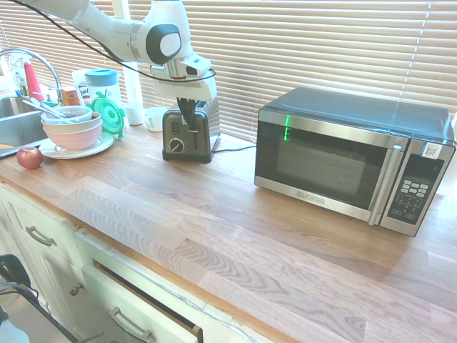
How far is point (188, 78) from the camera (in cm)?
76.8
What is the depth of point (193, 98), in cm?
82.5
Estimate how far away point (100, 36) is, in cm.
63.1
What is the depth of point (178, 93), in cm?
82.0
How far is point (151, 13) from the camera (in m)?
0.633
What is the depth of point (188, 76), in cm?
75.3
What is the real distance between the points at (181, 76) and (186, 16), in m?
0.147
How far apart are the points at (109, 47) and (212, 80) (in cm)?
26.0
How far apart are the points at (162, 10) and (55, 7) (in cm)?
25.6
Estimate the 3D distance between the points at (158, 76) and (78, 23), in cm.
26.3
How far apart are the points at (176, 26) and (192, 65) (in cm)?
10.0
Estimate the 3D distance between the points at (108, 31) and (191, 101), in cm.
27.1
